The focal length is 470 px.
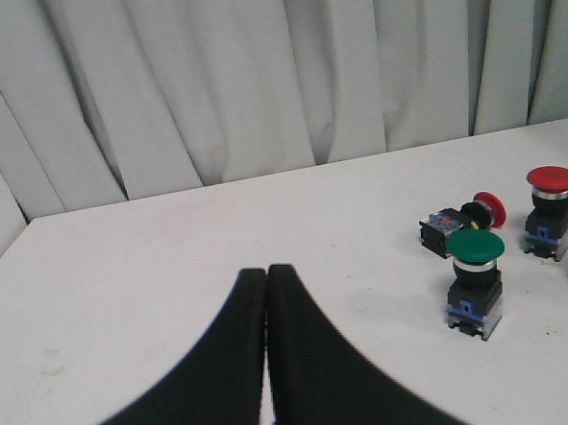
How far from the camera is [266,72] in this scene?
0.60 metres

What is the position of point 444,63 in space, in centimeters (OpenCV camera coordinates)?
(20.9, -19.4, 61.0)

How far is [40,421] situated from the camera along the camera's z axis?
0.37 metres

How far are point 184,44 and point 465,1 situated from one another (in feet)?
1.15

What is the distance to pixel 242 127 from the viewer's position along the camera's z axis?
645 millimetres

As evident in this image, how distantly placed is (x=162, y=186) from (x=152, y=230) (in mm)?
99

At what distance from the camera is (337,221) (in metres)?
0.55

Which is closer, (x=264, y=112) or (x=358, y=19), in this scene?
(x=358, y=19)

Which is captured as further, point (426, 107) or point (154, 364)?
point (426, 107)

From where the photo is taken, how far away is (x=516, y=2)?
57.1cm

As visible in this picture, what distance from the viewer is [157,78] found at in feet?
1.97

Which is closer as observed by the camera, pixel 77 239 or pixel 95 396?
pixel 95 396

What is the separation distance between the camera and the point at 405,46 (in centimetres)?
60.0

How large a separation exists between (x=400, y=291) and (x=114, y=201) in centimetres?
45.2

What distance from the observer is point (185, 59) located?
1.937 feet

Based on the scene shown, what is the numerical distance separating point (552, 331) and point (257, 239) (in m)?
0.30

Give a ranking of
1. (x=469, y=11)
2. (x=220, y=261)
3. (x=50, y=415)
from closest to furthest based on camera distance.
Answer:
(x=50, y=415), (x=220, y=261), (x=469, y=11)

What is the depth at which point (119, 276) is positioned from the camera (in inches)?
20.77

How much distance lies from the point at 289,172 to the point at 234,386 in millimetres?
628

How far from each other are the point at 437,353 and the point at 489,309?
0.164 ft

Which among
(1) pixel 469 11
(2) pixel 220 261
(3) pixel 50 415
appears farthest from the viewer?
(1) pixel 469 11

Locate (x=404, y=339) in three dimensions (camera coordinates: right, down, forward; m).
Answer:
(0.094, 0.099, 0.378)

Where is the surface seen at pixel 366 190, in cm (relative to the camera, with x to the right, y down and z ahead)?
(10.6, -2.8, 60.3)
